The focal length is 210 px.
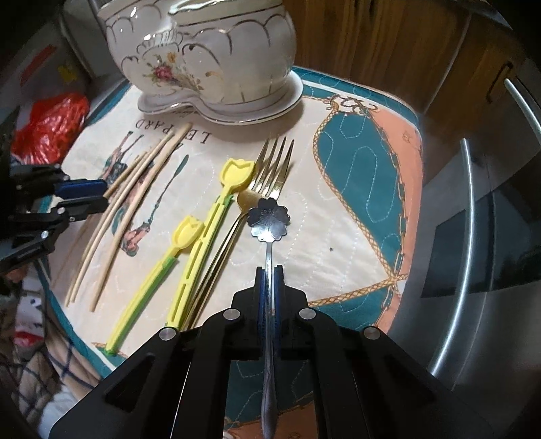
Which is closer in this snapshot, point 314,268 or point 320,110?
point 314,268

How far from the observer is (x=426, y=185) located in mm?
565

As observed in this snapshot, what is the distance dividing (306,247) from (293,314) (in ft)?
0.18

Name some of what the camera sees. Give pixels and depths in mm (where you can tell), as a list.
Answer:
- silver flower-bowl spoon [269, 220]: 136 mm
- white floral ceramic holder [203, 51]: 89 mm
- red plastic bag [51, 125]
- wooden cabinet [389, 51]
- steel appliance [473, 203]
- gold fork [271, 169]: 154 mm

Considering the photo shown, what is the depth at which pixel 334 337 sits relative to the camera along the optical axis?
0.07 m

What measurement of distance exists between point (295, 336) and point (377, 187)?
12.2cm

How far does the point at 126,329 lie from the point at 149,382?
0.359ft

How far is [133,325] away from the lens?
11.7 cm

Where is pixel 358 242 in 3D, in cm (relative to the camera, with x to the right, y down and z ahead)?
(5.8, 1.3, 12.9)

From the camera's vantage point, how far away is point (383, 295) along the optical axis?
117mm

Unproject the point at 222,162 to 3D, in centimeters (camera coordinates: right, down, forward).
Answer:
(-3.9, -4.9, 16.0)

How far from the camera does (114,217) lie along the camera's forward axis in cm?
14.7

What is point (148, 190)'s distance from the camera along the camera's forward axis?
0.16 metres

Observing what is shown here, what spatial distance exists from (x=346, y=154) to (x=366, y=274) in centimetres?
9.4

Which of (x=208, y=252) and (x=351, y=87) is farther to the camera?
(x=351, y=87)

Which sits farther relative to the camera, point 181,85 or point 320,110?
point 320,110

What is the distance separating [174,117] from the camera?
0.608 feet

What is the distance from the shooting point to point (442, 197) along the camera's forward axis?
0.42 meters
